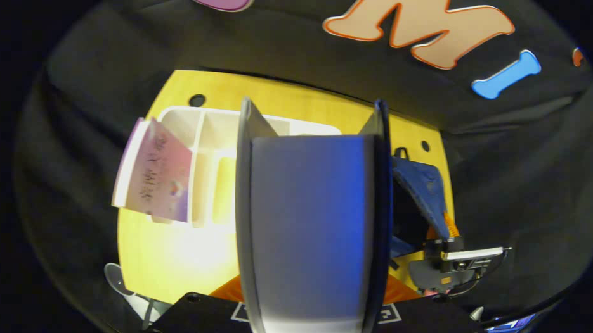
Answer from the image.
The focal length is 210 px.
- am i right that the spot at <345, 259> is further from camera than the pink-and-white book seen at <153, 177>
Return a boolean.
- false
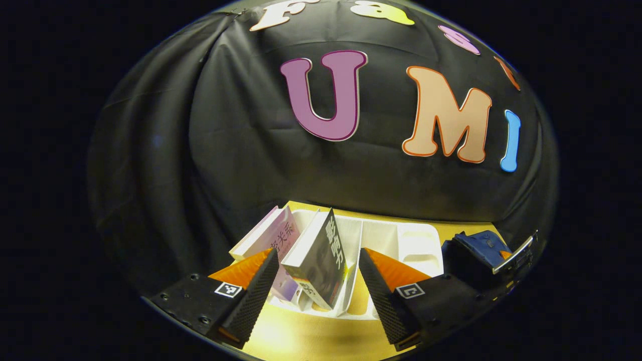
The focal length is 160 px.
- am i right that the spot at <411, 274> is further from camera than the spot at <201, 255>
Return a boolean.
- false
